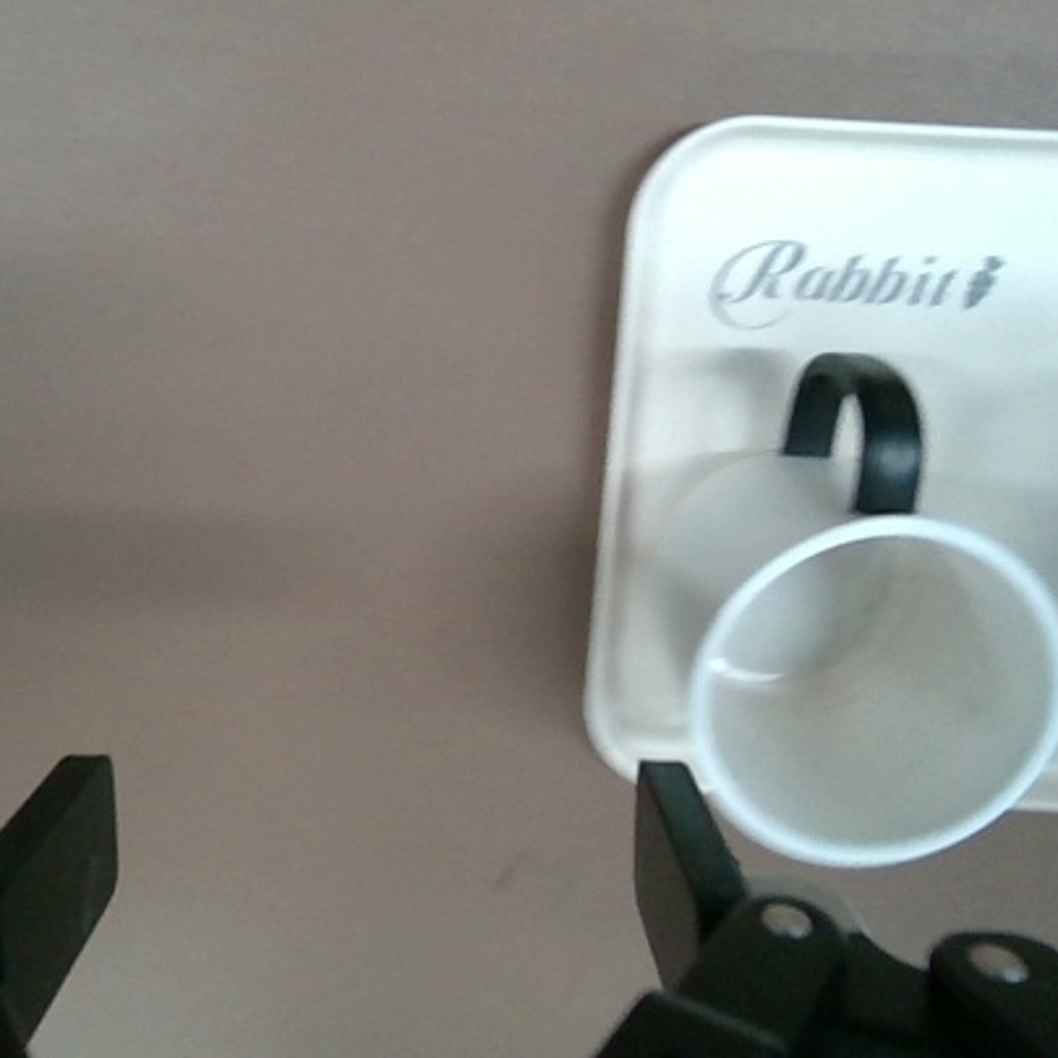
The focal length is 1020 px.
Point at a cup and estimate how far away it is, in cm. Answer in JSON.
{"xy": [884, 659], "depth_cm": 33.1}
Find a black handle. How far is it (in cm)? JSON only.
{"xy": [889, 471], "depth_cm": 25.4}
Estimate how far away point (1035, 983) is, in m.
0.095
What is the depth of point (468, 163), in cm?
30.4
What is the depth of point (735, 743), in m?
0.293
